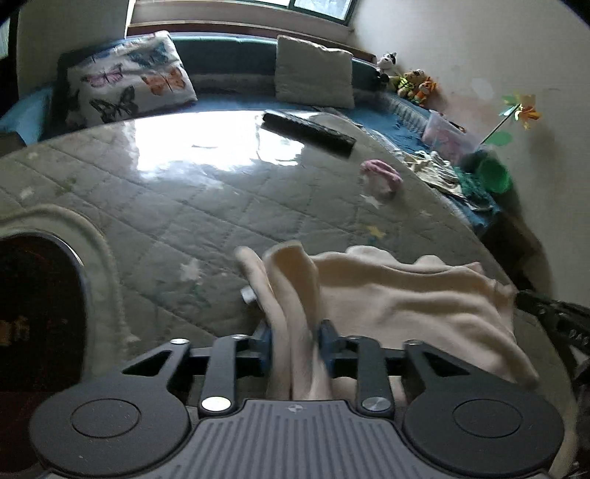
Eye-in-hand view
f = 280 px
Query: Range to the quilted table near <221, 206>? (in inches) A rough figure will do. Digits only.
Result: 12
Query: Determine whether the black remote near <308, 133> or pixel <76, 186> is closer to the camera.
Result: pixel <76, 186>
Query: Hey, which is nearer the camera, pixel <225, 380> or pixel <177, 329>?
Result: pixel <225, 380>
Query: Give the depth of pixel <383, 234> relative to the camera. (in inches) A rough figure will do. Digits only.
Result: 14
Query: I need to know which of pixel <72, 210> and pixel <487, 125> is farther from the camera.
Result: pixel <487, 125>
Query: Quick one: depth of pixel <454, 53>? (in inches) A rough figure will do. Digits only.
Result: 54
